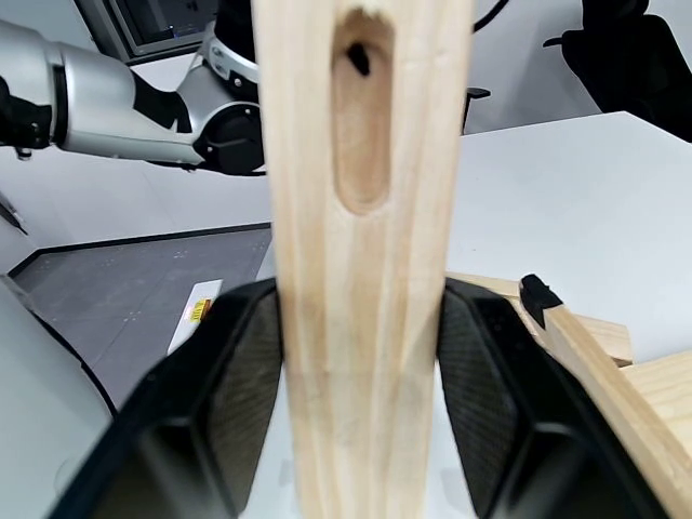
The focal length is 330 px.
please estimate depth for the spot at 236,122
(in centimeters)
30.3 cm
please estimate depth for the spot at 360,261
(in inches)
3.1 in
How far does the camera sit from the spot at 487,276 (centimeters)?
38.3 cm
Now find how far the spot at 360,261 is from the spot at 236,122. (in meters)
0.284 m
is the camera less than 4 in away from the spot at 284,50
Yes
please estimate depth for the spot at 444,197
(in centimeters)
7.5 cm
